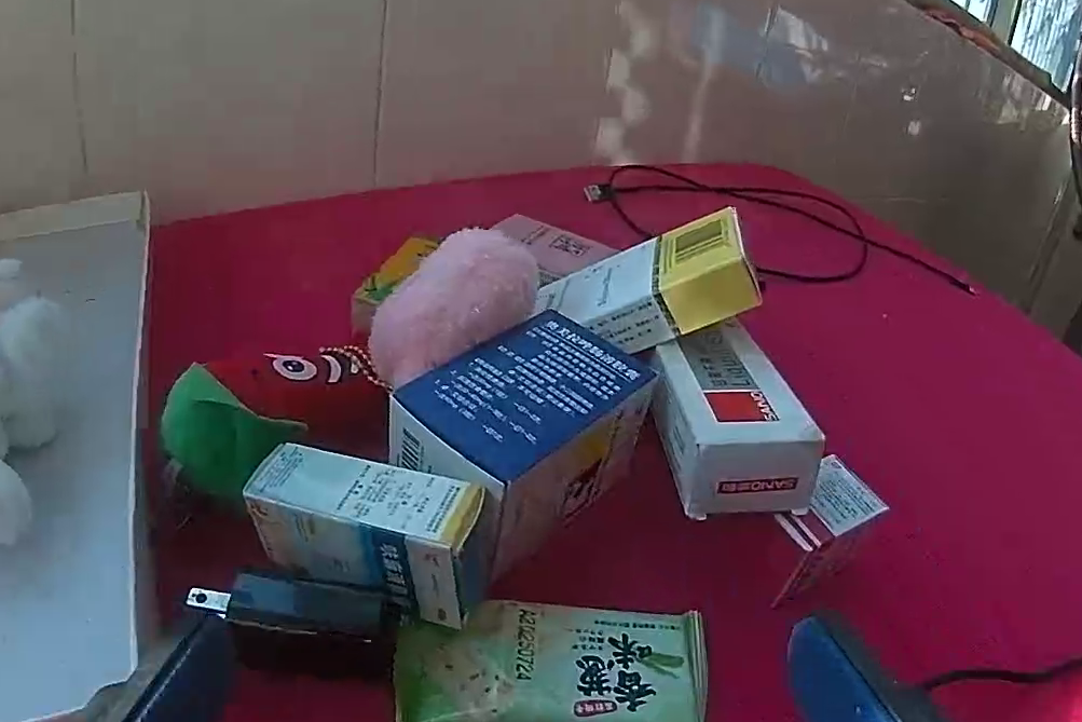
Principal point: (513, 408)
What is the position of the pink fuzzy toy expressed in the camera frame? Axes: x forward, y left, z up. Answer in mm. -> (223, 12, 44)
